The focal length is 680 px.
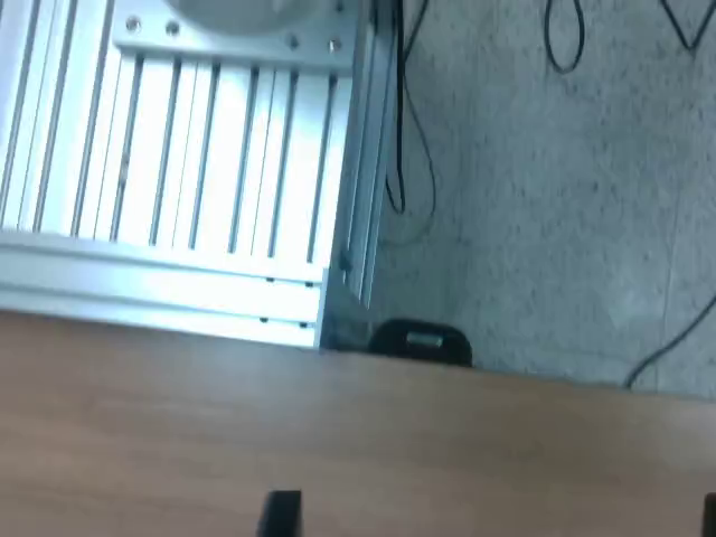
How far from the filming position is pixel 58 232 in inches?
20.37

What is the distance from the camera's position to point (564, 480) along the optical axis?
1.751 feet

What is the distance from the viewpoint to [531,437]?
53.8cm

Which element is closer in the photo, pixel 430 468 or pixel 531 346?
pixel 430 468

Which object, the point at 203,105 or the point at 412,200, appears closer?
the point at 203,105

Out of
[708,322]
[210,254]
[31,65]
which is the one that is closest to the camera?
[210,254]

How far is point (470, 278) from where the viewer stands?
4.123 feet

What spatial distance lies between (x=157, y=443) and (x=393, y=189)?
817 millimetres

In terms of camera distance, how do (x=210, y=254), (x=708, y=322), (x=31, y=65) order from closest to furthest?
1. (x=210, y=254)
2. (x=31, y=65)
3. (x=708, y=322)

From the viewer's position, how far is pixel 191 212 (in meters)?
0.510

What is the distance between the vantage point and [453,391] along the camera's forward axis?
1.788ft

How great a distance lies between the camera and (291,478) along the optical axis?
0.546 m

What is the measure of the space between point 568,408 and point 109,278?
0.365m

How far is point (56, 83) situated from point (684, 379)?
1112 mm

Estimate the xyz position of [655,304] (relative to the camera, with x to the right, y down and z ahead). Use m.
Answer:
(0.533, 0.061, 1.233)

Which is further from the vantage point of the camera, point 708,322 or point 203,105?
point 708,322

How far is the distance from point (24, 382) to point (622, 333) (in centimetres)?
100.0

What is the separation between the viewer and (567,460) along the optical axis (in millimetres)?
535

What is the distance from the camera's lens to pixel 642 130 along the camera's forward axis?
4.164ft

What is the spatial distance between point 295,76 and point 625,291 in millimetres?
911

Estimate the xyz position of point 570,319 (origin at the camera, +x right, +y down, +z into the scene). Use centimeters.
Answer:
(38.4, 8.8, 123.8)

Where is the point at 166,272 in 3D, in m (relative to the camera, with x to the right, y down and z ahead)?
(-0.140, 0.001, 0.505)

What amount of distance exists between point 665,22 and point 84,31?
1123mm
